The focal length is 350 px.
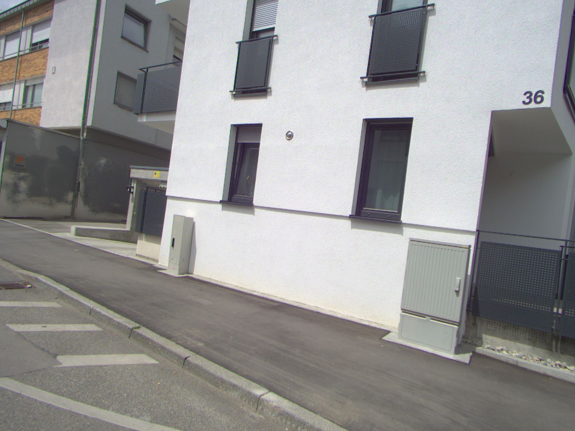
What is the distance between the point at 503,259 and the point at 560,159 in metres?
3.12

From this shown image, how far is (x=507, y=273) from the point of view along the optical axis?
4.68m

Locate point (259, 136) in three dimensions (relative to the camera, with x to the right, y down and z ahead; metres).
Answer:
(-0.57, -1.54, 7.23)

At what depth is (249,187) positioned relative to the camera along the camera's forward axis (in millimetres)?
7586

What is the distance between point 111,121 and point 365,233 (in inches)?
535

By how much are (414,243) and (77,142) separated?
14672 mm

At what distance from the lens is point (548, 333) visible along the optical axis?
4.47m

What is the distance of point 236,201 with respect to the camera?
746 centimetres

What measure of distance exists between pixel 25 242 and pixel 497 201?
37.0ft

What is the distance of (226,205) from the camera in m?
7.35

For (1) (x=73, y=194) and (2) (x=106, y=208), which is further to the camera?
(2) (x=106, y=208)

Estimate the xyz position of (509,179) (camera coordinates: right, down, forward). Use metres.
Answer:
(4.33, -0.68, 6.90)

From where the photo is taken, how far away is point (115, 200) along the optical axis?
1635 centimetres

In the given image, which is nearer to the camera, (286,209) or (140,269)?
(286,209)

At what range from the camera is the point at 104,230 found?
12.0m

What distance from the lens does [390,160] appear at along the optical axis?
6015mm

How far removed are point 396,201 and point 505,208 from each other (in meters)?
2.65

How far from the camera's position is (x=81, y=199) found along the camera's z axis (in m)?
15.1

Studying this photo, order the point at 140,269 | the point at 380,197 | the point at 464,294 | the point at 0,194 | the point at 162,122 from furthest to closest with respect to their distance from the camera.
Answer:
1. the point at 0,194
2. the point at 162,122
3. the point at 140,269
4. the point at 380,197
5. the point at 464,294

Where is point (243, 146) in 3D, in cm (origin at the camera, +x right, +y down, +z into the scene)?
(-94, -143, 765)

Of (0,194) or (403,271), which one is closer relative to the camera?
(403,271)

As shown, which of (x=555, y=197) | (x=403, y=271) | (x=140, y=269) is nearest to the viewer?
(x=403, y=271)

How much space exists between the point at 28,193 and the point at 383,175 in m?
13.5
